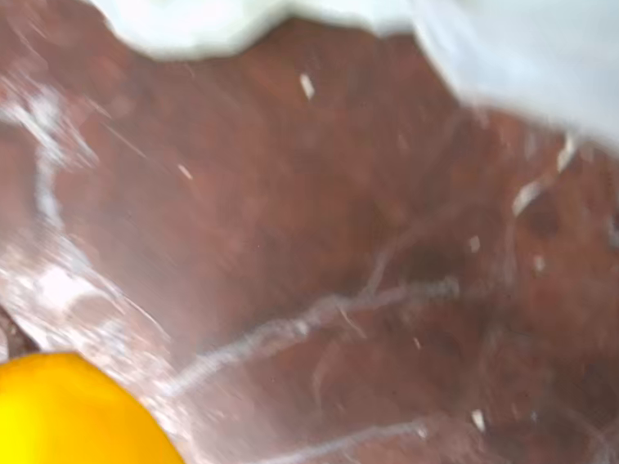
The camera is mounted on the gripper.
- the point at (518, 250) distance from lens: 0.208 m
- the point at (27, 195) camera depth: 0.205 m
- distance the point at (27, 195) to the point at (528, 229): 0.177 m
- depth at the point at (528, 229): 0.209 m
